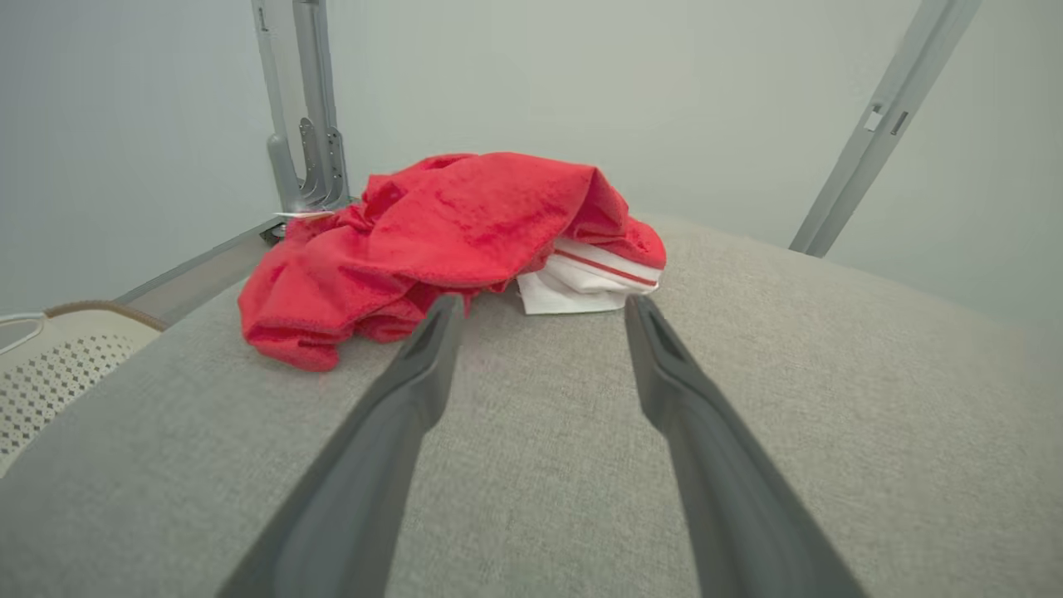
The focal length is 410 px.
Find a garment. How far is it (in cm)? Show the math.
Location: (448, 217)
Edge pixels: (240, 293), (628, 211)
Span in the image = sqrt((628 - 240)^2 + (293 - 211)^2) = 397 px
Physical span: about 22.5 cm
Depth = focal length * physical span / span in the image = 410 * 22.5 / 397 = 23.2 cm
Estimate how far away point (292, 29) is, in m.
0.608
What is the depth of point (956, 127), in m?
0.542
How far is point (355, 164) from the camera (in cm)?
78.5
